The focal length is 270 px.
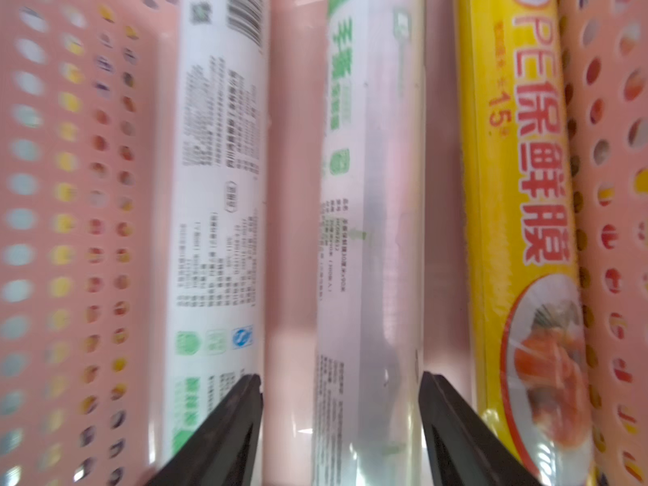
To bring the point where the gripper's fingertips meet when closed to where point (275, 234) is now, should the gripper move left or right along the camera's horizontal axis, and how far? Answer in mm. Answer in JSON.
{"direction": "left", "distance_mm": 35}

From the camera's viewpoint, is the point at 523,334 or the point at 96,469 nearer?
the point at 523,334

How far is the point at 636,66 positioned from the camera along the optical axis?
0.267ft

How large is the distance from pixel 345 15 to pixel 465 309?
0.462ft

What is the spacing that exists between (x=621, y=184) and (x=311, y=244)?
0.133m

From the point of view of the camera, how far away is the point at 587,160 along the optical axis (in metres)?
0.101

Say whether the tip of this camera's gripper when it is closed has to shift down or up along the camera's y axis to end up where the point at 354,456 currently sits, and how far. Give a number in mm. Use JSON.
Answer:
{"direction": "down", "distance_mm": 22}

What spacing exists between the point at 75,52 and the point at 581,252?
0.262 meters

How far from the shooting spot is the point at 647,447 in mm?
83

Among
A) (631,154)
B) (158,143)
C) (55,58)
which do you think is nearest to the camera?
(631,154)

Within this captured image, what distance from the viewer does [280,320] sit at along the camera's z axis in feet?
0.537

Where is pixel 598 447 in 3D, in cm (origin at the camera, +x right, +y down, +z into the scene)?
(10.7, 7.4, 10.1)

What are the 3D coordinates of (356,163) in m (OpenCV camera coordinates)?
(0.013, -0.030, 0.109)

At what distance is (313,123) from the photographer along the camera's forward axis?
0.536 ft

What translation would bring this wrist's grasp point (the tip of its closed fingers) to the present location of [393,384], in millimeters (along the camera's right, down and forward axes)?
(20, -1, 3)

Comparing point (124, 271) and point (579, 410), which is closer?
point (579, 410)

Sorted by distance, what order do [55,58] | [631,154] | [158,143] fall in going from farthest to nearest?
1. [158,143]
2. [55,58]
3. [631,154]

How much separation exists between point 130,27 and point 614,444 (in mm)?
311

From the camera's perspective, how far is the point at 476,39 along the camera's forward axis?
0.111 m

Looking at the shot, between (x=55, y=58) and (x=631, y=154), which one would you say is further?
(x=55, y=58)

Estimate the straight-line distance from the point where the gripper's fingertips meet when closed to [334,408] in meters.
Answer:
0.011

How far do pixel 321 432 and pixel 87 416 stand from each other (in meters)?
0.135

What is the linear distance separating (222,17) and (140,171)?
3.99 inches

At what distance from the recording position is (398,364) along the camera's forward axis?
10.0 centimetres

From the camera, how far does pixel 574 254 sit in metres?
0.097

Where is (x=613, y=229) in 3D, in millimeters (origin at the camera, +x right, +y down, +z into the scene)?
(104, -4, 91)

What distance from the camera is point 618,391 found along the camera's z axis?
9.2cm
